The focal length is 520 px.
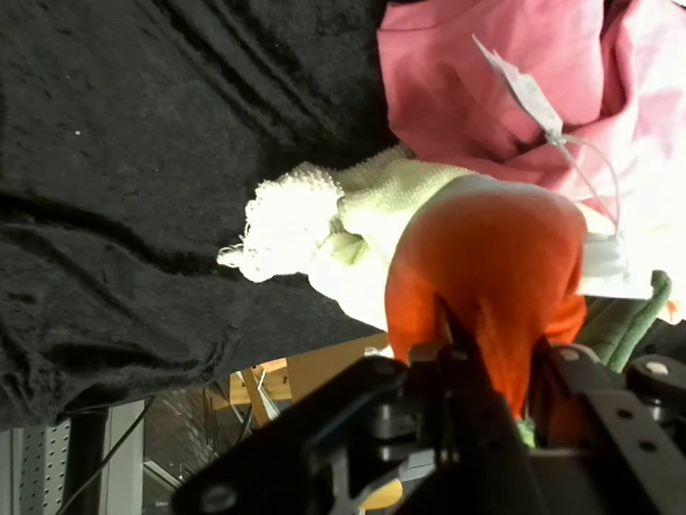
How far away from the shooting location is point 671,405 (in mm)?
107

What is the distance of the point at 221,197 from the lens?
363mm

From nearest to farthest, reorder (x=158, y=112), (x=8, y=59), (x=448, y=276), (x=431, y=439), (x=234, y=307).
(x=431, y=439) < (x=448, y=276) < (x=8, y=59) < (x=158, y=112) < (x=234, y=307)

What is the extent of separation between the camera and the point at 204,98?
0.992 feet

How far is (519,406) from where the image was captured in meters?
0.133

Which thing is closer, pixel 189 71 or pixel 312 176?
pixel 189 71

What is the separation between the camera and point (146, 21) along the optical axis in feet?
0.867

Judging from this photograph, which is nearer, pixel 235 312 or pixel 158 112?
pixel 158 112

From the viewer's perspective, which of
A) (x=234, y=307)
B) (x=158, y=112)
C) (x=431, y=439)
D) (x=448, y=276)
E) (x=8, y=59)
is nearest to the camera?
(x=431, y=439)

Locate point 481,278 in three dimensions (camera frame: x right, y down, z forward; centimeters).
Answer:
(3.8, 0.6, 14.0)

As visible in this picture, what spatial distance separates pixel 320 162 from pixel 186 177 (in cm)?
8.6

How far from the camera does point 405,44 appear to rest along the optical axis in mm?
283

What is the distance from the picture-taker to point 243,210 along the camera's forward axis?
0.376 metres

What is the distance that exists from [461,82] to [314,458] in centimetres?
25.3

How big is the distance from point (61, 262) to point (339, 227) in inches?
7.64

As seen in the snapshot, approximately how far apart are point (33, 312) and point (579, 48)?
16.12 inches

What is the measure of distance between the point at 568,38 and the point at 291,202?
0.175m

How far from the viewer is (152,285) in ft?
1.366

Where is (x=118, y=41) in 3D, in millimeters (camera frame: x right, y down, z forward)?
(-110, -107, 270)

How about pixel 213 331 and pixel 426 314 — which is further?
pixel 213 331

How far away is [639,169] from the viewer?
0.273 metres

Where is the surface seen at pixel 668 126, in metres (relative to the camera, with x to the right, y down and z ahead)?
(0.183, -0.074, 0.281)

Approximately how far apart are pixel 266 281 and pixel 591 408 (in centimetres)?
35.7
